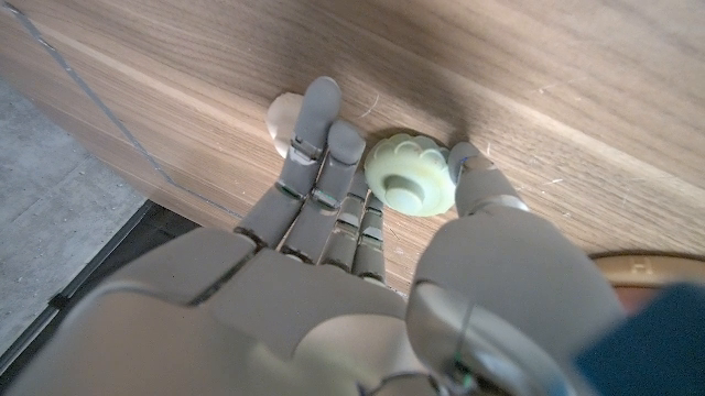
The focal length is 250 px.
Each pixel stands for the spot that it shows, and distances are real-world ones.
The point at (540, 37) and the point at (615, 199) are 95 mm apart.
Between the point at (398, 76) and the point at (494, 37), the object deeper in the scene is the point at (398, 76).
In terms of distance to the camera, between the point at (540, 37) and the point at (413, 69) the larger belongs to the point at (413, 69).
